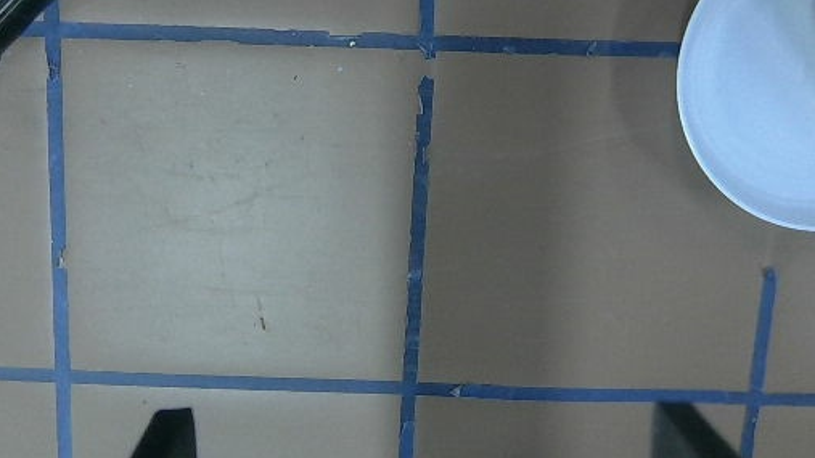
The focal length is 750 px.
Question for the scene: gripper goes 20 cm ahead in its facing direction — is the plate seen at (770, 103) still beyond it?
A. No
B. Yes

B

How far do I shift left or right to line up with the plate seen at (770, 103)?
A. left: 25 cm
B. right: 25 cm

B

in gripper frame, up/down to the plate seen at (770, 103)?
A. up: 5 cm
B. down: 5 cm

A

